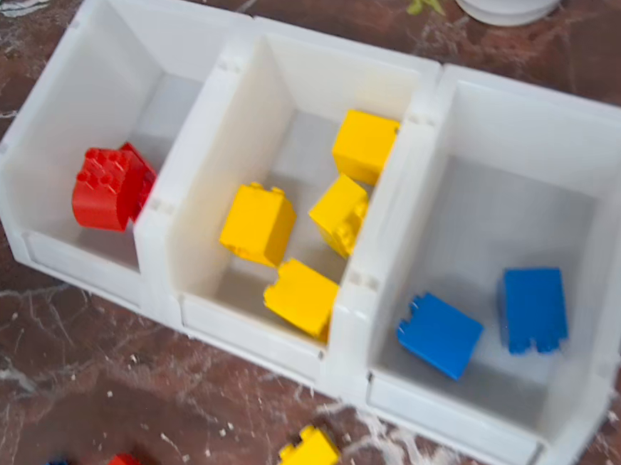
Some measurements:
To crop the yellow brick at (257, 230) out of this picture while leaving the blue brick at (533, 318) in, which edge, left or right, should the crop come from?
Left.
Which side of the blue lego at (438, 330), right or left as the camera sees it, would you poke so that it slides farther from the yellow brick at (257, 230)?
Left.
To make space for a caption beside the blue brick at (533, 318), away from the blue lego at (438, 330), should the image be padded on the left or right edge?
Right.
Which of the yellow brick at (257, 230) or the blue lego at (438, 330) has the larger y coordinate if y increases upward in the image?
The yellow brick.
